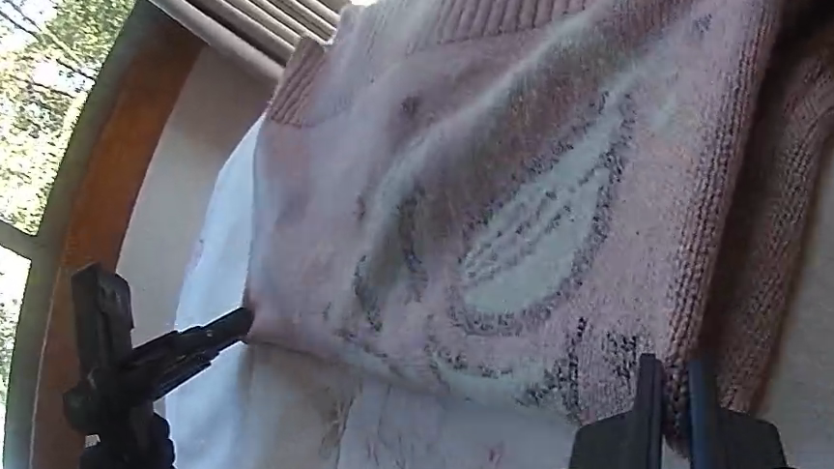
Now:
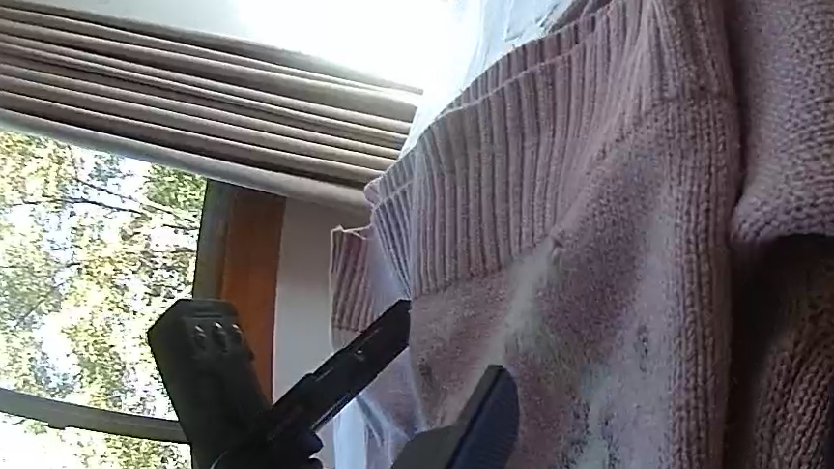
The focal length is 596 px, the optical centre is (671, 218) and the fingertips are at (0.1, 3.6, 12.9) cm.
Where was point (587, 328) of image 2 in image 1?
[636, 31]
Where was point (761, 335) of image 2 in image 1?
[790, 55]
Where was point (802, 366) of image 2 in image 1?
[821, 72]
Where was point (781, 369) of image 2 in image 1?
[806, 73]
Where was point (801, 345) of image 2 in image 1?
[821, 61]
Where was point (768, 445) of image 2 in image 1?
[791, 109]
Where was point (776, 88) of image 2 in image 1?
out of view
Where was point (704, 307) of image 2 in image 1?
[768, 8]
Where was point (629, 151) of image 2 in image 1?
out of view
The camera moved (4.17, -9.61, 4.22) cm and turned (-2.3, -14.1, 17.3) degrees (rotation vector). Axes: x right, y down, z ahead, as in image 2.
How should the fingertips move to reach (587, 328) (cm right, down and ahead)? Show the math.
In image 1: (636, 31)
Lens distortion: small
With the camera's turn undone = (636, 31) rotated by (2.3, 14.1, -17.3) degrees = (723, 1)
Parallax in y = 1 - 328 = -327 px
Pixels from centre = 1 - 218 = -217 px
Depth = (focal length × move down - pixels from centre × move ahead) / parallax = (596 × (-9.61) - (-217) × 4.22) / (-327) = (-5727.56 - (-915.74)) / (-327) = -4811.82 / (-327) = 14.7 cm
Right of the camera = (x - centre x) × depth / focal length = (587 - 671) × 14.7 / 596 = -2.1 cm
Down from the camera = (y - centre y) × depth / focal length = (328 - 218) × 14.7 / 596 = 2.7 cm
Offset = (right, down, depth) - fingertips = (-2.1, 2.7, 14.7) - (0.1, 3.6, 12.9) = (-2.2, -0.9, 1.8) cm
Between the fingers? no
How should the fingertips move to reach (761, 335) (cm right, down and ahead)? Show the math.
In image 1: (790, 55)
Lens distortion: small
With the camera's turn undone = (790, 55) rotated by (2.3, 14.1, -17.3) degrees = (889, -38)
Parallax in y = -38 - 335 = -373 px
Pixels from centre = -38 - 218 = -256 px
Depth = (focal length × move down - pixels from centre × move ahead) / parallax = (596 × (-9.61) - (-256) × 4.22) / (-373) = (-5727.56 - (-1080.32)) / (-373) = -4647.24 / (-373) = 12.5 cm
Right of the camera = (x - centre x) × depth / focal length = (761 - 671) × 12.5 / 596 = 1.9 cm
Down from the camera = (y - centre y) × depth / focal length = (335 - 218) × 12.5 / 596 = 2.5 cm
Offset = (right, down, depth) - fingertips = (1.9, 2.5, 12.5) - (0.1, 3.6, 12.9) = (1.8, -1.1, -0.4) cm
Between the fingers? maybe
